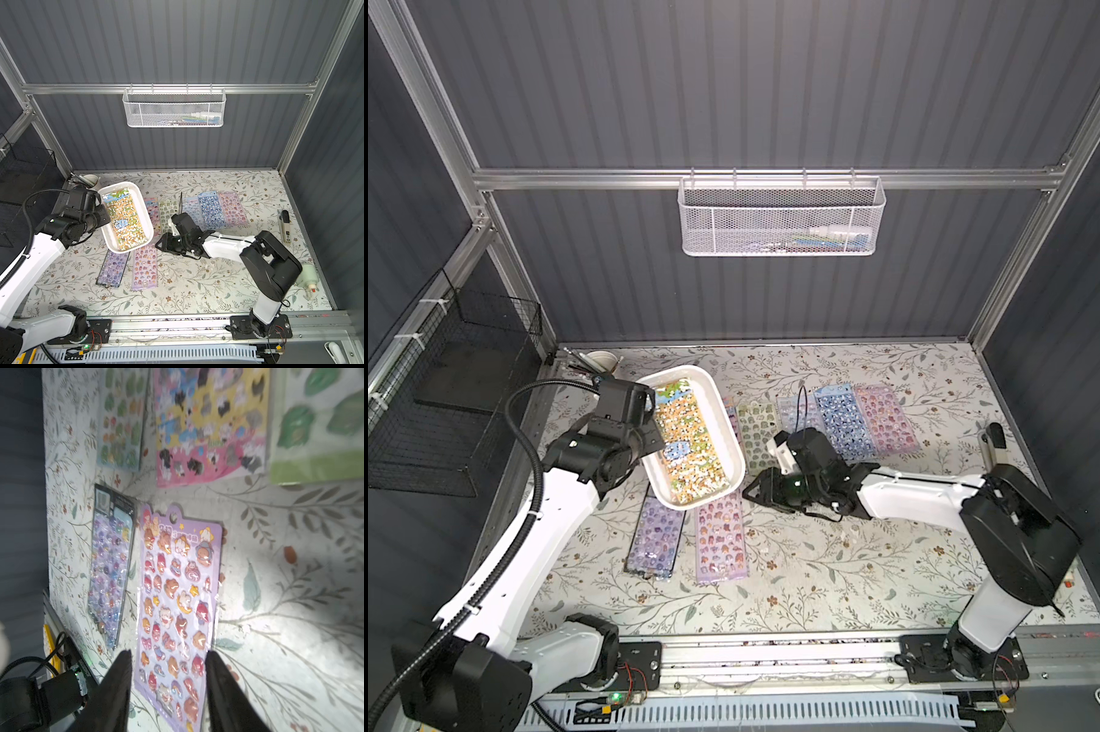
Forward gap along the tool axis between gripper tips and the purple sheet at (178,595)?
8.1 centimetres
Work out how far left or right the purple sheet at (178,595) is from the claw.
0.6 centimetres to the right
